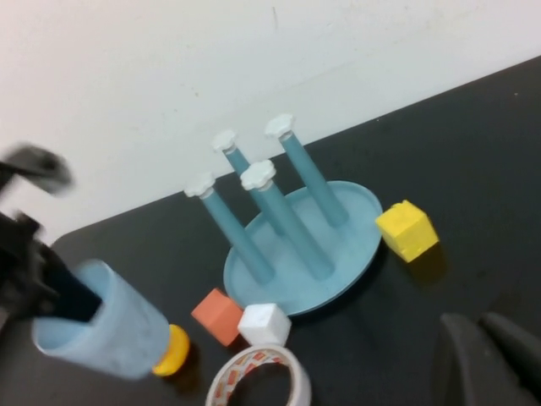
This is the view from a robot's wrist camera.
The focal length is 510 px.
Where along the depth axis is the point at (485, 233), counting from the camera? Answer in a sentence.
The point at (485, 233) has a depth from the camera of 36.8 centimetres.
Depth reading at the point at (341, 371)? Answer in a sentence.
From the viewpoint of this photo, the point at (341, 371) is 34.5 centimetres away.
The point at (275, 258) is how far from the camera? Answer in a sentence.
The range from the camera to the point at (275, 258) is 46.0 centimetres.
